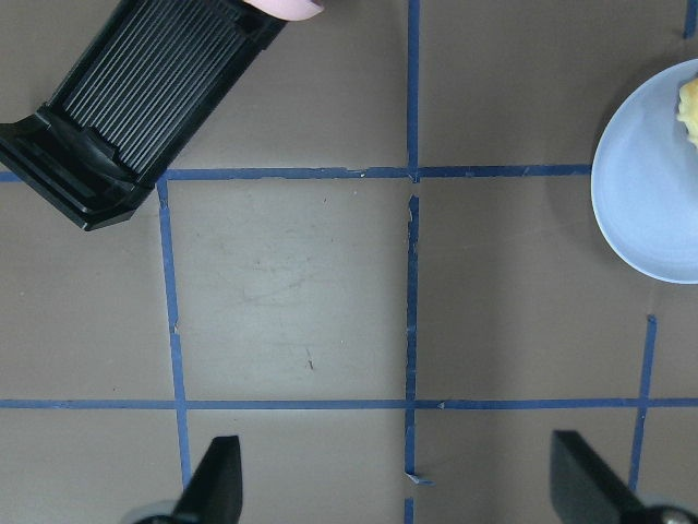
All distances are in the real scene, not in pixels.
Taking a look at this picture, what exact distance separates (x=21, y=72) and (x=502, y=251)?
0.480 metres

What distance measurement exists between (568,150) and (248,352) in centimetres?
36.9

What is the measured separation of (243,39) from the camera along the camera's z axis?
17.27 inches

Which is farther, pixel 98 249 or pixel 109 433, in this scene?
pixel 109 433

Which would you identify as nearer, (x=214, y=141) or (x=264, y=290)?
(x=214, y=141)

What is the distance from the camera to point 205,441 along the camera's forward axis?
0.543m

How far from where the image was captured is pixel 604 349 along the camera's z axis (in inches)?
20.19

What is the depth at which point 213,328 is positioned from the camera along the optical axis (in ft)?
1.689

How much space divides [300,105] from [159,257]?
20.2cm

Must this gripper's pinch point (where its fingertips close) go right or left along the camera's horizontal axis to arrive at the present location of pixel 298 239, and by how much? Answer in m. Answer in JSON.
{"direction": "left", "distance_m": 0.065}

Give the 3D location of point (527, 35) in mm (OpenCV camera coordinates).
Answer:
(156, -203, 450)

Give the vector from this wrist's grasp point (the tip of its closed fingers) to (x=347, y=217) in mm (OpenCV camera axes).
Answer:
(-17, -102, 328)

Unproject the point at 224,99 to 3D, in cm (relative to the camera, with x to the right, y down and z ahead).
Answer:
(-11.7, -15.1, 46.5)

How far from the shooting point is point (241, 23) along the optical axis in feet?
1.421

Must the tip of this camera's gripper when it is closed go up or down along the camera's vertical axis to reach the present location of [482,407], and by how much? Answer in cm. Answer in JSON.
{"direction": "down", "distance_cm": 9.3}

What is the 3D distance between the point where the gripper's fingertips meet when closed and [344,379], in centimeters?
37.0

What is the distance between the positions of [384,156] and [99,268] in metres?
0.301

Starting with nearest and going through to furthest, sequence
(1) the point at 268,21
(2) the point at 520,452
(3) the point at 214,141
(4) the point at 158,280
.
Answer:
1. (1) the point at 268,21
2. (3) the point at 214,141
3. (4) the point at 158,280
4. (2) the point at 520,452

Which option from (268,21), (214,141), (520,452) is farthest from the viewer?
(520,452)

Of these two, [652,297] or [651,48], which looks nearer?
[651,48]

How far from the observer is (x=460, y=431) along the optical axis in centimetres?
53.5

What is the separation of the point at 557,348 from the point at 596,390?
0.205ft

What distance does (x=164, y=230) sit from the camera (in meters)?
0.493

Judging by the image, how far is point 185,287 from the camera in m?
0.506

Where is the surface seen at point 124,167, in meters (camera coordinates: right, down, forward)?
(-0.210, -0.089, 0.468)

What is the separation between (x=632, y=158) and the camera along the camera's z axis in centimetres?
46.8

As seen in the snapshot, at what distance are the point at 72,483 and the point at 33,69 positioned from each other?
43.1 centimetres
